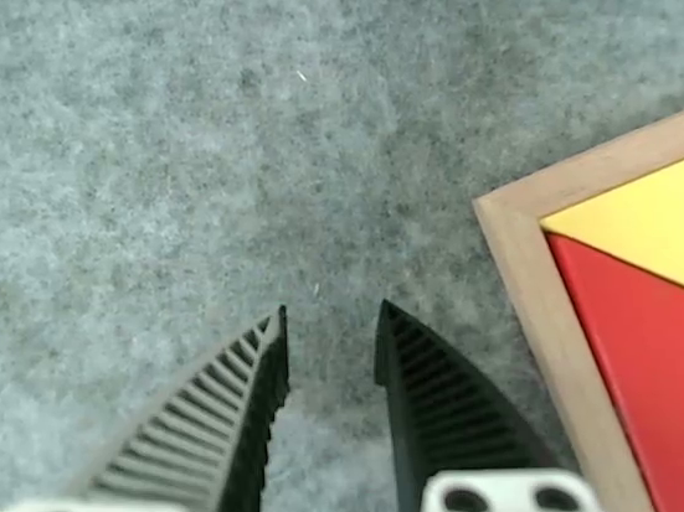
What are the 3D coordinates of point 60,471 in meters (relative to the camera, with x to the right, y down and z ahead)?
(-0.063, 0.048, 0.128)

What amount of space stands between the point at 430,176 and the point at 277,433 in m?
0.068

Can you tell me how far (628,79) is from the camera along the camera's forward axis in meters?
0.129

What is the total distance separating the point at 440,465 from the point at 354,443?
5.1 centimetres

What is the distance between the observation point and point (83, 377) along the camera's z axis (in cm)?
12.7

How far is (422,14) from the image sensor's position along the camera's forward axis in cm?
12.6

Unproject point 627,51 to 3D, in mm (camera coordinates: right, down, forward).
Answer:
(65, -47, 129)

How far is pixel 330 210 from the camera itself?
12.7 centimetres

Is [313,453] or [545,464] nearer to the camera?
[545,464]

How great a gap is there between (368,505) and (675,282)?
8.5 cm

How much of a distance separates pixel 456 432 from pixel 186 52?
9.5 cm

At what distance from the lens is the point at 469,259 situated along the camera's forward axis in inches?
5.08

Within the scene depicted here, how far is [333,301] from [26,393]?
7.1cm

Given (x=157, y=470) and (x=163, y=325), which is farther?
(x=163, y=325)

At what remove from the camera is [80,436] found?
12.8cm

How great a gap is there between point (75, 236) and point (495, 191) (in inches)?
3.68

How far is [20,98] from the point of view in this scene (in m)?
0.123

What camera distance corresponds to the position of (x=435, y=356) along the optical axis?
0.108 meters

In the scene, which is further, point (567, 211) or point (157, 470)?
point (567, 211)

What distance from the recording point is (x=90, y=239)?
0.411ft

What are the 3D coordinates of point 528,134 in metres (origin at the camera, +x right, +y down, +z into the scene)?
(0.042, -0.028, 0.129)
